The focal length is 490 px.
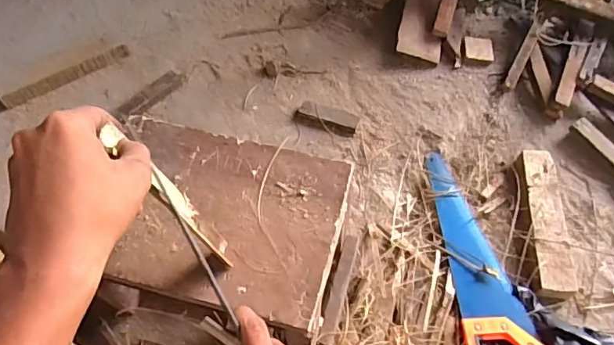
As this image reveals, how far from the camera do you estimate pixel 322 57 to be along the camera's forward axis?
1.038 metres

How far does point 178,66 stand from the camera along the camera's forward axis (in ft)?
3.399

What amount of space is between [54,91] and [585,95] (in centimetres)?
106.4

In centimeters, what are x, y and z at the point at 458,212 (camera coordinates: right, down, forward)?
(25.9, 6.8, 84.6)

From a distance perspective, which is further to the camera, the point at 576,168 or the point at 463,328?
the point at 576,168

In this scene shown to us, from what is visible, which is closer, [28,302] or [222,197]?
[28,302]

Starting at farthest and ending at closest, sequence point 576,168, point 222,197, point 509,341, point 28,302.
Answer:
point 576,168 > point 509,341 > point 222,197 > point 28,302

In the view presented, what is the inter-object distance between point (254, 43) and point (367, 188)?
1.381 feet

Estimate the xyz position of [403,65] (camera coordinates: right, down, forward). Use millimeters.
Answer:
(196, -218, 1005)

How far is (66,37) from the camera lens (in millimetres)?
1090

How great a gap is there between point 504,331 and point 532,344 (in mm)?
39

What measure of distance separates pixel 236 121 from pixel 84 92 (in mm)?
321

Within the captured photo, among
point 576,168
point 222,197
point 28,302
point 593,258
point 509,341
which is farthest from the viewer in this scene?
point 576,168

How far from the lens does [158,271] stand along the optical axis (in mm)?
567

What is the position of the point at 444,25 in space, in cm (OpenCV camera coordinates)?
(27.7, -29.7, 100.0)

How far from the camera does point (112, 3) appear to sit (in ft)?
3.783

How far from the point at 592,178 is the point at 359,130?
1.399ft

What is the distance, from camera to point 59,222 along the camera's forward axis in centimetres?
27.7

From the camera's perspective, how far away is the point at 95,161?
0.301 metres

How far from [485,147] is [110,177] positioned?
30.88 inches

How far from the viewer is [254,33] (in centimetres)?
107.7

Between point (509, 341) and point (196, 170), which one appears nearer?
point (196, 170)

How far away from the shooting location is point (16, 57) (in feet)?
3.486
